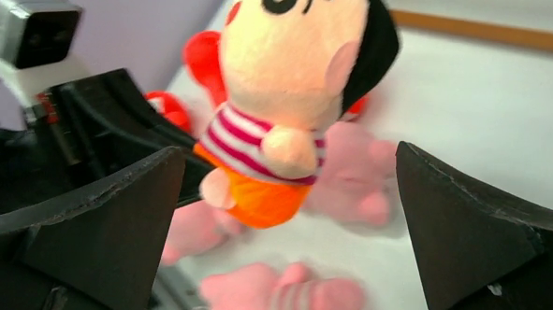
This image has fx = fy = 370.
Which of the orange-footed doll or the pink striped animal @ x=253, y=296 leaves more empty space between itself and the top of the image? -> the pink striped animal
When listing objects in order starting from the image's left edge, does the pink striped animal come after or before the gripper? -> before
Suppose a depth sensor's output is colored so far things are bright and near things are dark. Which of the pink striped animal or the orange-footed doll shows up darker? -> the orange-footed doll
